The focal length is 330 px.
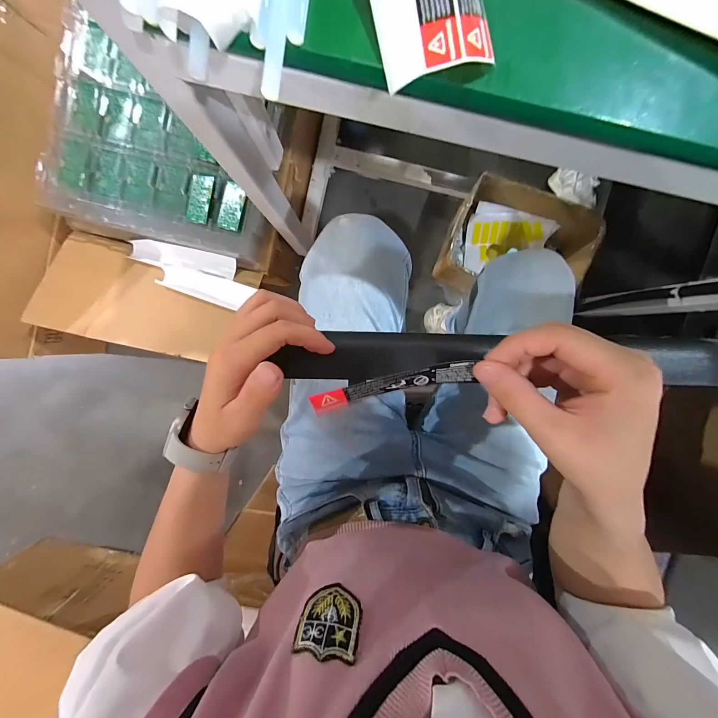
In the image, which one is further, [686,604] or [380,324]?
[686,604]

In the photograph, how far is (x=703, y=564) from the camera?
42.33 inches

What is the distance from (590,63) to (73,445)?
1.559 meters

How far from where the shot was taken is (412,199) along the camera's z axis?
99.9 cm

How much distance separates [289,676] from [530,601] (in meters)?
0.181

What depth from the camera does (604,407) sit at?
16.7 cm

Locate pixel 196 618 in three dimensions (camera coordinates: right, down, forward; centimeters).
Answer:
(-11.8, 18.8, 23.7)

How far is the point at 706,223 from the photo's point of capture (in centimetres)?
91.5

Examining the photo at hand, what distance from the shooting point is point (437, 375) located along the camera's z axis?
211 mm

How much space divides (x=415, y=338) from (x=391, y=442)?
0.198 m

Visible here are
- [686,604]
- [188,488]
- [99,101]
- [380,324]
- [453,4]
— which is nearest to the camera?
[453,4]

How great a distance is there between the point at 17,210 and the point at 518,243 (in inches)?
48.60

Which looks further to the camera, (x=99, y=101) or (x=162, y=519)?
(x=99, y=101)

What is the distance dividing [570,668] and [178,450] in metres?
0.305

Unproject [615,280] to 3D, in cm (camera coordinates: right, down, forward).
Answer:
(86.6, -26.3, 110.2)

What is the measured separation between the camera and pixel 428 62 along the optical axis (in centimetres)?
19.7

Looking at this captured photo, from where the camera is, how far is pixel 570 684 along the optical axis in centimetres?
19.4

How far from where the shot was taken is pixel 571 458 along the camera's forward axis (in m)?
0.181

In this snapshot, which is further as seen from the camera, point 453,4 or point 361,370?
point 361,370

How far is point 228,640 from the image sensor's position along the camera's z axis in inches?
9.84

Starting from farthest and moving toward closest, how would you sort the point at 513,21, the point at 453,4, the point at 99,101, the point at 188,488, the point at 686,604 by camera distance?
the point at 686,604, the point at 99,101, the point at 188,488, the point at 513,21, the point at 453,4

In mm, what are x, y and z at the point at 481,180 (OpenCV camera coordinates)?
(291, -425, 778)

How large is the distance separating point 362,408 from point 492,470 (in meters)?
0.183
